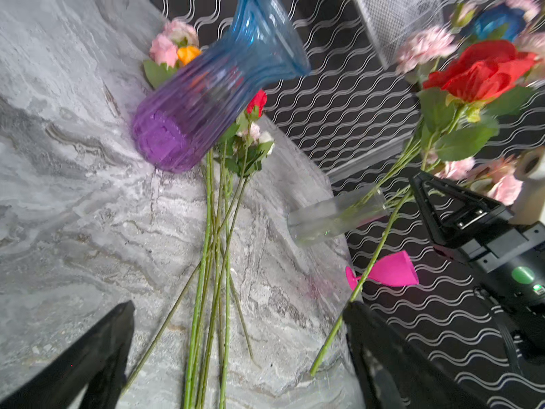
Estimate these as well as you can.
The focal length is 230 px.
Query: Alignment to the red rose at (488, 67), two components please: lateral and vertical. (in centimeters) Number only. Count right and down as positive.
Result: (+24.5, -8.9)
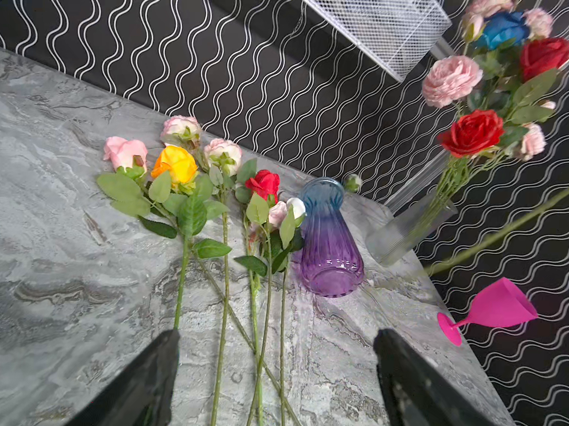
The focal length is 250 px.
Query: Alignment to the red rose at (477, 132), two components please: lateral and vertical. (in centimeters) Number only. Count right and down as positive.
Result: (+30.6, -1.5)
